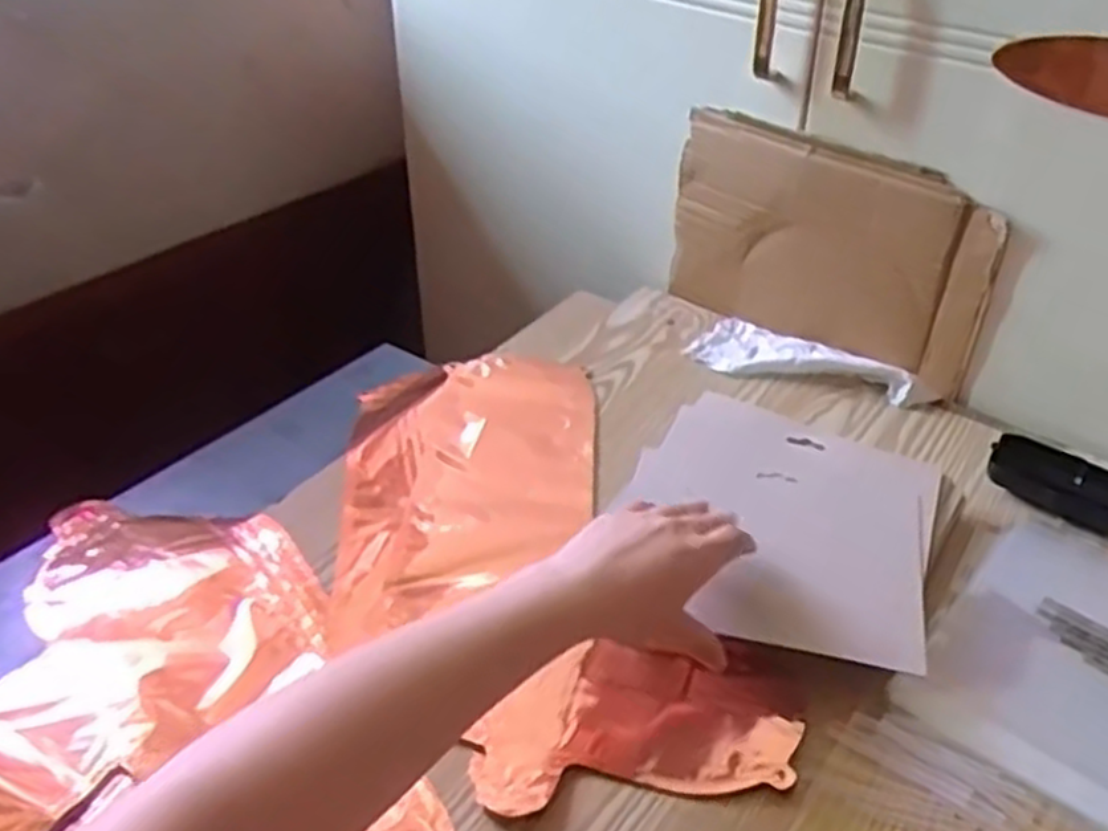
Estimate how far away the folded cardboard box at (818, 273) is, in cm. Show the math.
Endpoints: (674, 205), (989, 300)
Physical size ≈ 27.2 cm
Size in the image = √((989 - 674)² + (300 - 205)²) = 329 px
Focal length ≈ 990 px
Distance = focal length × physical size / size in the image = 990 × 27.2 / 329 = 81.8 cm
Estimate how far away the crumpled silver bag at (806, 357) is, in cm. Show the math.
Endpoints: (685, 346), (936, 397)
Physical size ≈ 21.4 cm
Size in the image = √((936 - 685)² + (397 - 346)²) = 256 px
Distance = focal length × physical size / size in the image = 990 × 21.4 / 256 = 82.8 cm
